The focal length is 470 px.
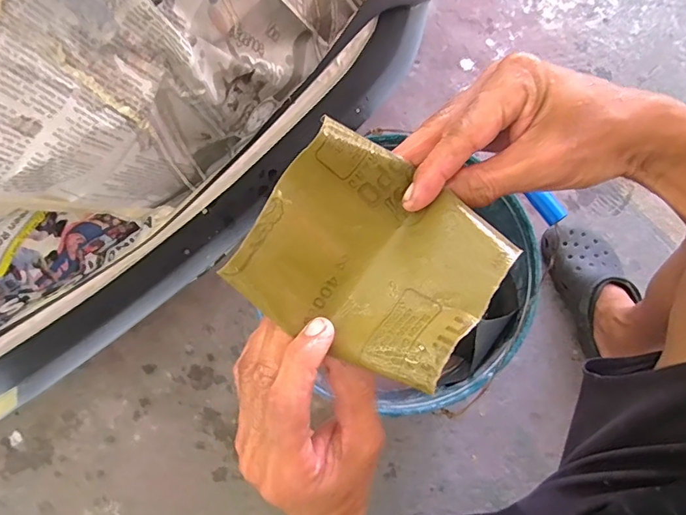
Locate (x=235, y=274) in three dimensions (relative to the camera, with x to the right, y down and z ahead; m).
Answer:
(-0.052, 0.008, 0.231)

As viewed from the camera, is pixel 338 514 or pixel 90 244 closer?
pixel 338 514

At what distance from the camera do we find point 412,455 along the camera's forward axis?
763 mm

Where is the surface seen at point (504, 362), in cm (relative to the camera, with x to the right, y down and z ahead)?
(16.4, 10.5, 46.4)

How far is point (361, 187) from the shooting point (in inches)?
9.97

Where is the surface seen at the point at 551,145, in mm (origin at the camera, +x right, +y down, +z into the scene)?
(112, -60, 244)

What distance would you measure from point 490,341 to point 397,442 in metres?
0.35

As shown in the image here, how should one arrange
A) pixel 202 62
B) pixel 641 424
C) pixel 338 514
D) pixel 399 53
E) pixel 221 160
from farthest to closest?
pixel 399 53 > pixel 221 160 > pixel 641 424 > pixel 202 62 > pixel 338 514

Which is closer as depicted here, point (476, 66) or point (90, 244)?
point (90, 244)

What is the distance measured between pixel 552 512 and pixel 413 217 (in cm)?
32.6

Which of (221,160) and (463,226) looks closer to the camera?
(463,226)

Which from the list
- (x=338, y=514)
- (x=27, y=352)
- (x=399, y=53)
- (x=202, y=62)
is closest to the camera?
(x=338, y=514)

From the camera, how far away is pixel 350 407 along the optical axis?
260mm

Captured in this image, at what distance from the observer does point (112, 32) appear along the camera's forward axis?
0.28 m

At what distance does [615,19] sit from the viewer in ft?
3.05

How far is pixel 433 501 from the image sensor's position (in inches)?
29.46

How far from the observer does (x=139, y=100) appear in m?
0.31

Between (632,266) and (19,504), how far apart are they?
3.627 ft

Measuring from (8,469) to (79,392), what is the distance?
0.16 m

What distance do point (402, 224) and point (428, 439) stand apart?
0.60 metres

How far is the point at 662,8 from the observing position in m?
0.93

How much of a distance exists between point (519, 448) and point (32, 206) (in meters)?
0.74

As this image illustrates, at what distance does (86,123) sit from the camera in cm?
29.5
